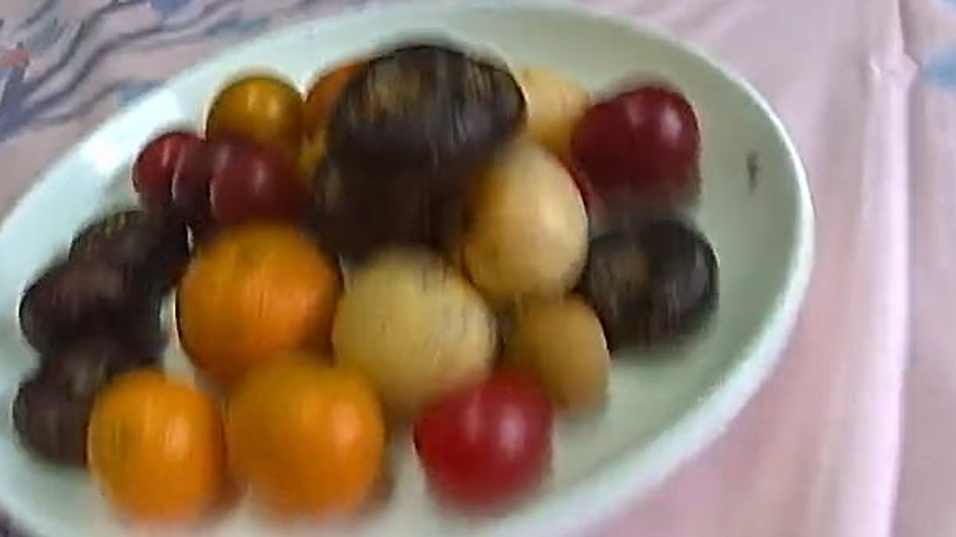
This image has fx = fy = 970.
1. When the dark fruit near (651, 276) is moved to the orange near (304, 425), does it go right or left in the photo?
left
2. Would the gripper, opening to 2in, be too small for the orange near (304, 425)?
No.
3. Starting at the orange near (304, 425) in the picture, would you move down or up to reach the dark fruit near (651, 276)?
up
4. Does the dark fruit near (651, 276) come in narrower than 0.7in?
No.
